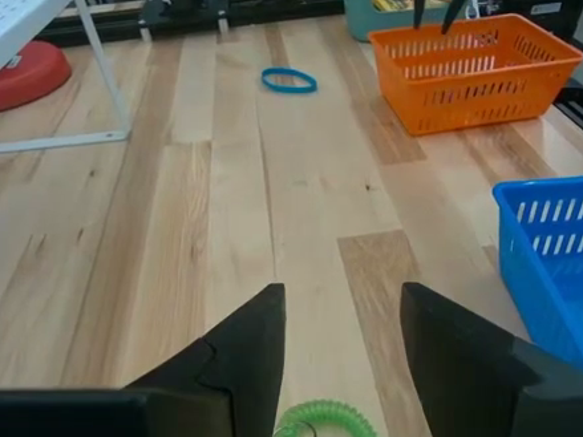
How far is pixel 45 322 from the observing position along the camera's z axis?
0.855ft

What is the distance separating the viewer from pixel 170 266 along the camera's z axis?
0.934 ft

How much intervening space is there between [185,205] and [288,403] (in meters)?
0.18

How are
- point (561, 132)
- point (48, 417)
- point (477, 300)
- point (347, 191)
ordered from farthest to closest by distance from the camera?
point (561, 132)
point (347, 191)
point (477, 300)
point (48, 417)

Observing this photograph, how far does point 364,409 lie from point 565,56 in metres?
0.33

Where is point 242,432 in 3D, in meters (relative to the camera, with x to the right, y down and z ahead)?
(-0.007, 0.032, 0.063)

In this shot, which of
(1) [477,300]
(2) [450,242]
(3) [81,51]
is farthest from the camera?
(3) [81,51]

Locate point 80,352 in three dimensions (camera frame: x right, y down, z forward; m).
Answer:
(-0.118, 0.075, 0.242)

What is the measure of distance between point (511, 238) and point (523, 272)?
18 millimetres

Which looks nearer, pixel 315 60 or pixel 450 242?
pixel 450 242

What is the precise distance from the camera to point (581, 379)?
0.191ft

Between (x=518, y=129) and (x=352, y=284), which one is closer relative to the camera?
(x=352, y=284)

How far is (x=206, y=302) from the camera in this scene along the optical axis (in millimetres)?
260

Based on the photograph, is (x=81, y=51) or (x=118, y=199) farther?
(x=81, y=51)

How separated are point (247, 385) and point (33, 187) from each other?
36.8 cm

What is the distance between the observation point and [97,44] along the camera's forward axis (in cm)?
35.6

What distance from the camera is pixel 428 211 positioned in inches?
11.87

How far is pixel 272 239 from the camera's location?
11.62 inches

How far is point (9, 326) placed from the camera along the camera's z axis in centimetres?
26.0

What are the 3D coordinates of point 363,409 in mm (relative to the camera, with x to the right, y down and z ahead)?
(35, 92, 204)

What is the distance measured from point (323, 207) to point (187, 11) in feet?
1.42

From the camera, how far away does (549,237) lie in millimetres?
243

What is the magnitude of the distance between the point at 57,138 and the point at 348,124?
278 mm
